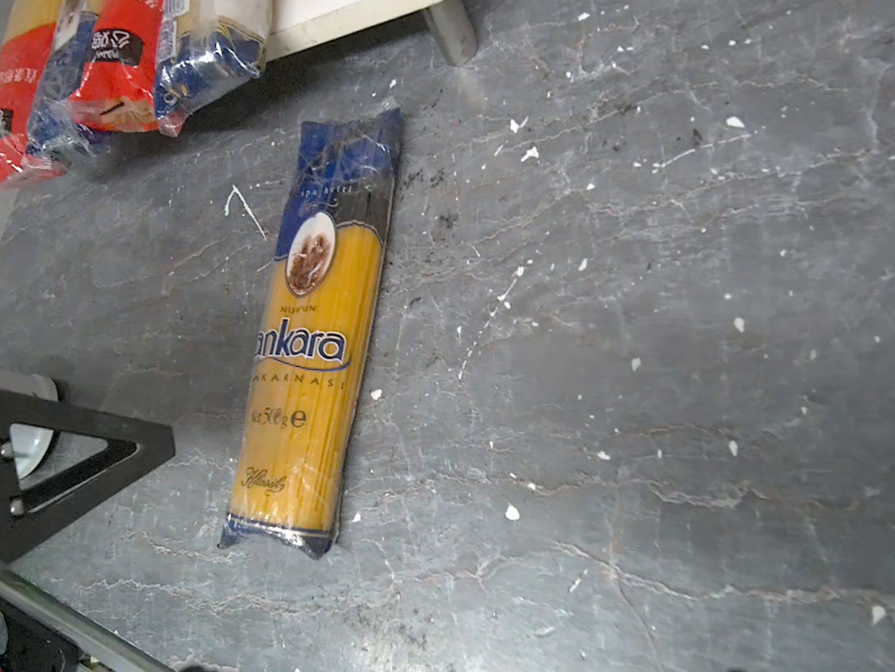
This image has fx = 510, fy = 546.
quick one: does the bag at (313, 338) move right or left to get to the red pack at (113, 103)? Left.
Is the red pack at (113, 103) down or up from the bag at (313, 338) as it appears in the image? Up.
With fingers that open to 13 cm, is the bag at (313, 338) too wide for the gripper to close around it? No.
